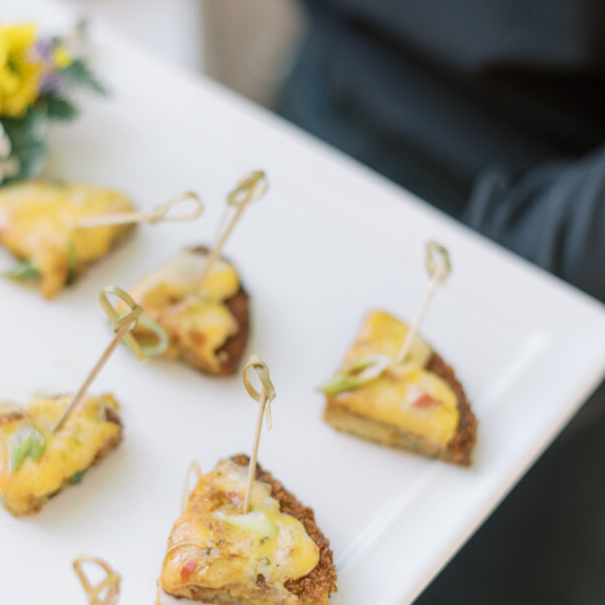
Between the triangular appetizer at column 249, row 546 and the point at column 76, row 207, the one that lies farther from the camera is the point at column 76, row 207.
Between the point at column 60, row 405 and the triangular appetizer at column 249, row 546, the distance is 3 inches.
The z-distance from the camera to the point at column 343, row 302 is 20 inches.
